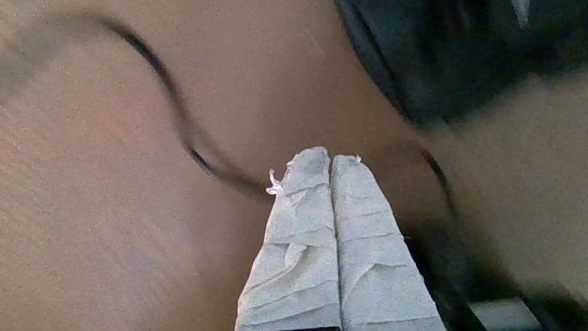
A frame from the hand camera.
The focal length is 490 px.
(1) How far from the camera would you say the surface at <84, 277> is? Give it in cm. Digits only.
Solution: 58.0
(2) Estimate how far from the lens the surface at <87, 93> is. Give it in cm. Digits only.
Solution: 49.4
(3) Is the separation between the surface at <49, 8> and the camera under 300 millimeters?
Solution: nope
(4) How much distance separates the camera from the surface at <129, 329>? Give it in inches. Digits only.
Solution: 24.6
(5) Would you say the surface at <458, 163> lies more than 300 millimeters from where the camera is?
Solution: yep
